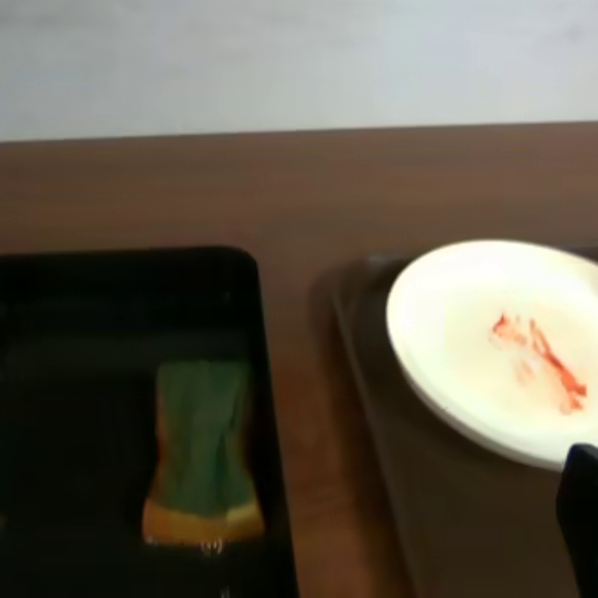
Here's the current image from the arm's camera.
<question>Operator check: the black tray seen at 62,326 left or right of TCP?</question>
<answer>left</answer>
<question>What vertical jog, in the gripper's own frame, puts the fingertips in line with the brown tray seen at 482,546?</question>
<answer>It's 0.171 m down.</answer>
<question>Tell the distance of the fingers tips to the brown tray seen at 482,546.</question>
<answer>My estimate: 0.235 m.</answer>
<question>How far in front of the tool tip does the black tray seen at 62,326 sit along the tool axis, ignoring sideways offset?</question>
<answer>0.261 m ahead.</answer>
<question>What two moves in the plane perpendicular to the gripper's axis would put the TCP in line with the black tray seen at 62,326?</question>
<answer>It's 0.138 m left and 0.130 m down in the gripper's frame.</answer>
